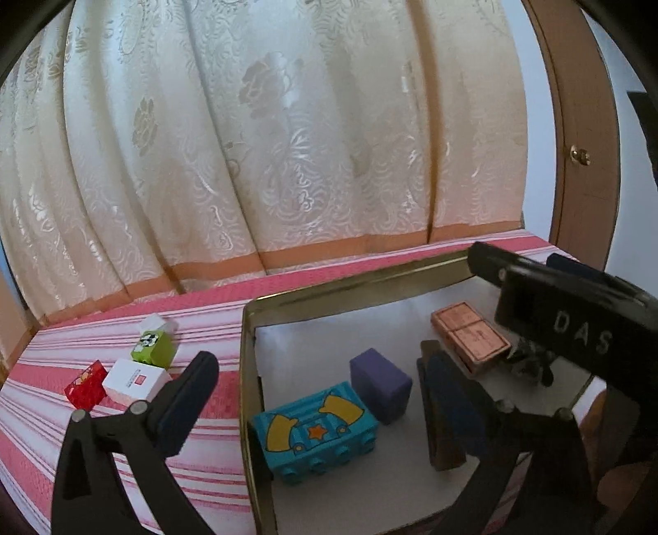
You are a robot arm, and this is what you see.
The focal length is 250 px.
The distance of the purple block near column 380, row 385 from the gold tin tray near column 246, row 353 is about 94 millimeters.
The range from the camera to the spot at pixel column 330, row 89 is 245 millimeters.
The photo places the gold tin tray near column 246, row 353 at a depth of 168 millimeters.
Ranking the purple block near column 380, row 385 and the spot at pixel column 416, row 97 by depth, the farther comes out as the spot at pixel column 416, row 97.
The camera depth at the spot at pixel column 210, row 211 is 299 millimeters.
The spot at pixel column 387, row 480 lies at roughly 111 millimeters from the camera.
